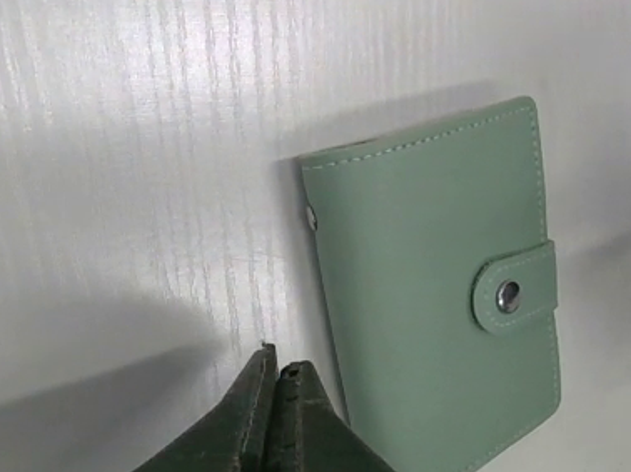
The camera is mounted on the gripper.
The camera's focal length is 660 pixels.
Between the surface at <374, 124> and the surface at <89, 387>, the one lying at greater depth is the surface at <374, 124>.
The distance from the camera to the surface at <484, 129> is 18.3 centimeters.
Depth-wise, of the surface at <566, 102> and the surface at <64, 449>, the nearer is the surface at <64, 449>.
The surface at <224, 237> lies at roughly 16.1 centimeters from the camera.
